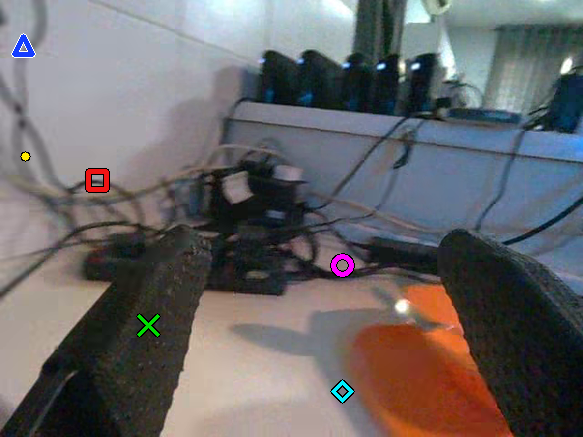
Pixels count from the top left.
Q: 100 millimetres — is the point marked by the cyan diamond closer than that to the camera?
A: Nope.
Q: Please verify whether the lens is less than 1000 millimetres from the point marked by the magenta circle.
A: Yep.
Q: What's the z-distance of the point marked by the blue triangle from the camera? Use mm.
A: 420 millimetres.
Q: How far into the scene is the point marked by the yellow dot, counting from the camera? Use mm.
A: The point marked by the yellow dot sits about 447 millimetres away.
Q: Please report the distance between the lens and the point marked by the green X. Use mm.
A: The depth is 66 millimetres.
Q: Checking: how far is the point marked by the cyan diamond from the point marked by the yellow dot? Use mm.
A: Looks like 450 millimetres.
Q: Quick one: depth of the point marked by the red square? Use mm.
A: I'd estimate 538 millimetres.
